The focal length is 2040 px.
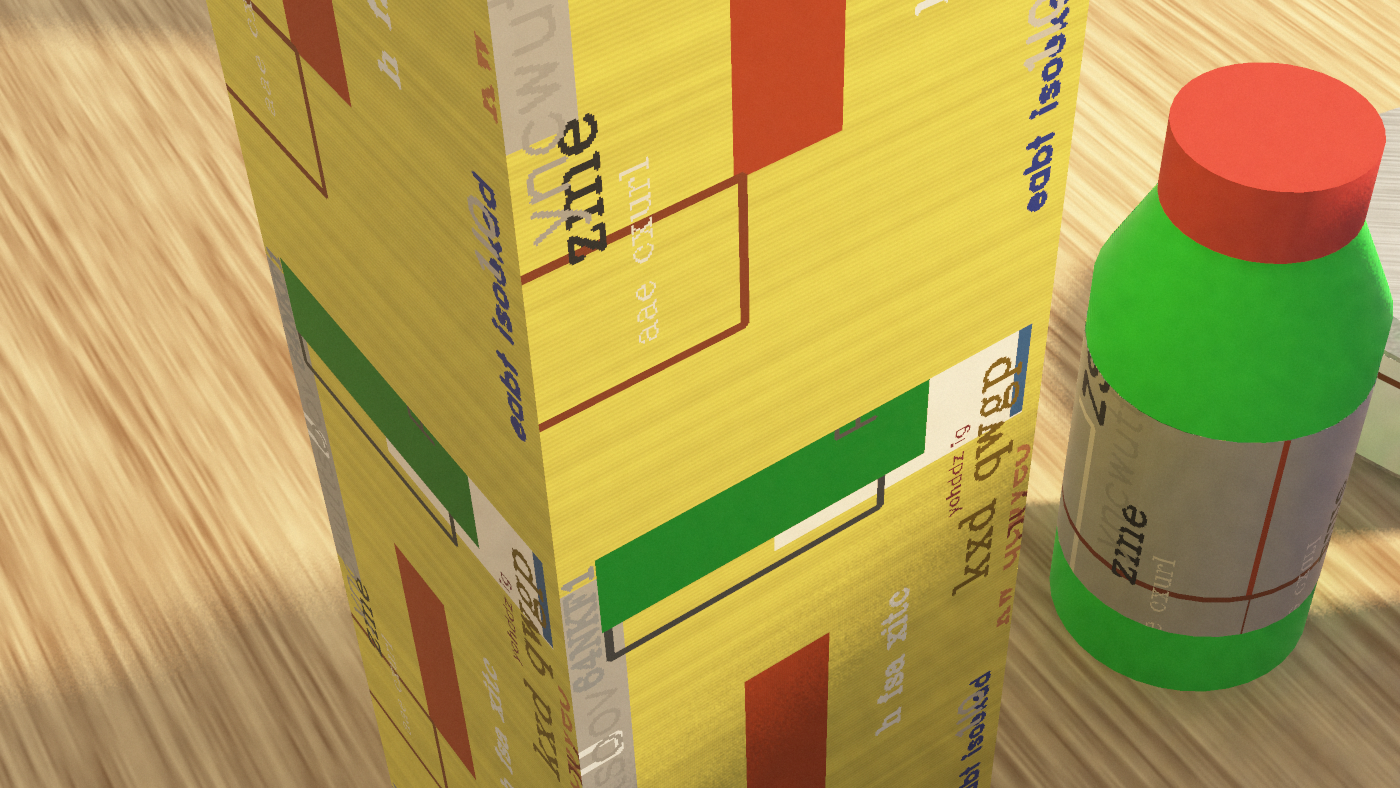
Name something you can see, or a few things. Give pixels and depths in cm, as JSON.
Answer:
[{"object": "bottle", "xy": [1224, 382], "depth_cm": 29.6}]

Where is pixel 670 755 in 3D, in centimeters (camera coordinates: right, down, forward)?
(-0.3, 4.3, 24.1)

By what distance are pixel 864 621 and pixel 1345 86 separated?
0.113 m

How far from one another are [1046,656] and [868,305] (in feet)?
0.516

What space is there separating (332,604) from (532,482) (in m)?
0.175

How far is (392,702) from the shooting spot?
30.1 cm

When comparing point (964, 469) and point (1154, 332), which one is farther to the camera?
point (1154, 332)

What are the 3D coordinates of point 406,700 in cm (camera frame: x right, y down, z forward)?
(-4.2, 4.4, 29.2)

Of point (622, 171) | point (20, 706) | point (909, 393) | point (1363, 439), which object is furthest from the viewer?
point (1363, 439)

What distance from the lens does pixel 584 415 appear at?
19.4 centimetres

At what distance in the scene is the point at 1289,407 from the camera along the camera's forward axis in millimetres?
298

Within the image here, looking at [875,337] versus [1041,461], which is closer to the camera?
[875,337]

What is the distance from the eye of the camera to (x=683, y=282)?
0.192m

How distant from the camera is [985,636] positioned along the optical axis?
27.1 centimetres

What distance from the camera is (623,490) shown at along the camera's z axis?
0.673ft

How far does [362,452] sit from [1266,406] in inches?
5.22

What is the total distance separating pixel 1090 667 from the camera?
1.151 feet

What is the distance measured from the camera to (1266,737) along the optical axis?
34.0cm
